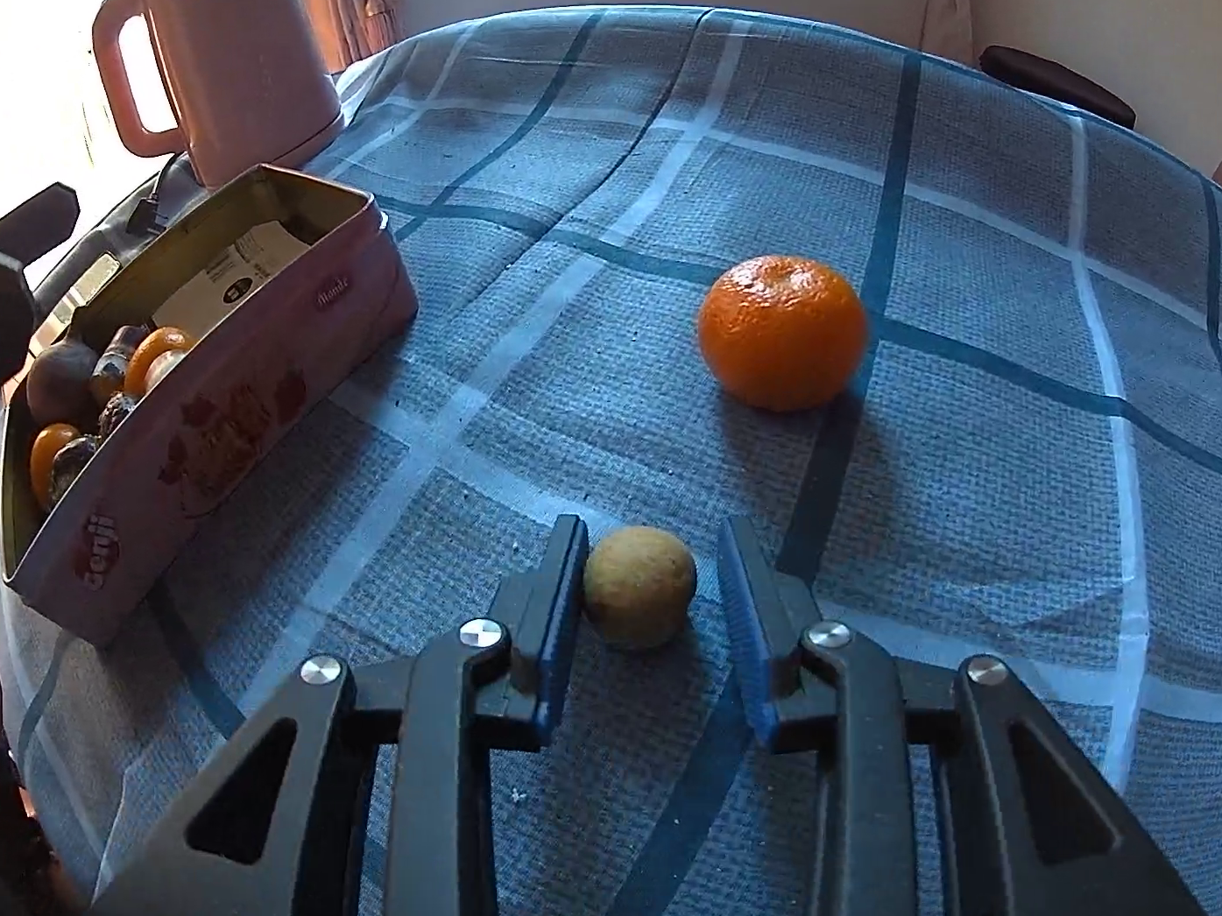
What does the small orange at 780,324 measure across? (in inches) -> roughly 1.8 inches
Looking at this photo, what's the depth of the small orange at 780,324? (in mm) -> roughly 134 millimeters
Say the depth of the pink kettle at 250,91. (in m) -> roughly 0.267 meters
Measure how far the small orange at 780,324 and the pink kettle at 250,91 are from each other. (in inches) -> roughly 16.1 inches
